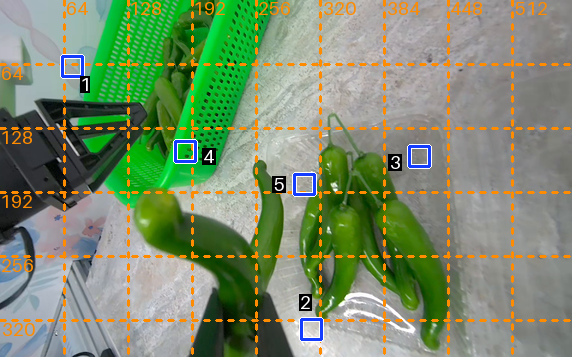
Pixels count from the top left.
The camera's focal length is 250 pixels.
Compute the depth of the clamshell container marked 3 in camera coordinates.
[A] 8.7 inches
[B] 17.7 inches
A
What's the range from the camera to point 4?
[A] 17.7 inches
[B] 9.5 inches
B
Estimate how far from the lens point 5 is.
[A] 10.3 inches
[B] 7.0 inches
A
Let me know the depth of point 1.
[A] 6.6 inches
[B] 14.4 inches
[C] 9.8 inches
B
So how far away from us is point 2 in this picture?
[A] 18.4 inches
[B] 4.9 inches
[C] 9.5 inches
C
